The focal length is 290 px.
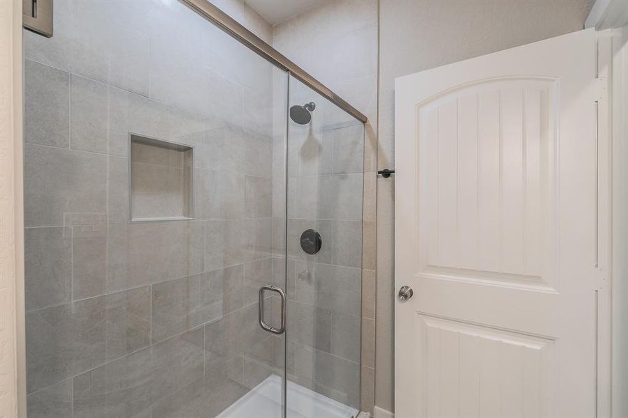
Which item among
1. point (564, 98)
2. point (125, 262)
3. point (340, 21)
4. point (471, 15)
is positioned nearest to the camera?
point (125, 262)

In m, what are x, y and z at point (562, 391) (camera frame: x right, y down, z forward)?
(0.93, 0.69, 1.07)

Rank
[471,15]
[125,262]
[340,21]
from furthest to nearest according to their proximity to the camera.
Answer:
[340,21] > [471,15] > [125,262]

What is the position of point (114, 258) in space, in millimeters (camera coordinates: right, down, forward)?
(-613, 151, 876)

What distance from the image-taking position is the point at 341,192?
145cm

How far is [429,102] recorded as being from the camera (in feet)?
4.38

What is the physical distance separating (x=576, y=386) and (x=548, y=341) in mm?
162

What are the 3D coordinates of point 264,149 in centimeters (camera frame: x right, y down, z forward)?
(-19, -23, 109)

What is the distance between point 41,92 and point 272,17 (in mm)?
1570

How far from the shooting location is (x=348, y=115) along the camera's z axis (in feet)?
4.76

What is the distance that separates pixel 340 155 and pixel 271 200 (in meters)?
0.49

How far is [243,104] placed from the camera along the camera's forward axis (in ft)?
3.41

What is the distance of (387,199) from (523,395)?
99cm

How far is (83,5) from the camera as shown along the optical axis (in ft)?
2.42

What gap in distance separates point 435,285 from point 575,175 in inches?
26.8

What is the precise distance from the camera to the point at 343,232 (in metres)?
1.47

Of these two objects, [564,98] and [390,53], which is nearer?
[564,98]

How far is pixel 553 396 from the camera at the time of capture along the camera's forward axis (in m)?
1.09

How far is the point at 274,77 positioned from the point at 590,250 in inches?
51.7

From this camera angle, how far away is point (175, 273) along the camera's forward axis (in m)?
1.00

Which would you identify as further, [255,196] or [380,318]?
[380,318]

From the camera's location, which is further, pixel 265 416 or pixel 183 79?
pixel 265 416

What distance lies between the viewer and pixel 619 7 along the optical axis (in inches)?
36.8
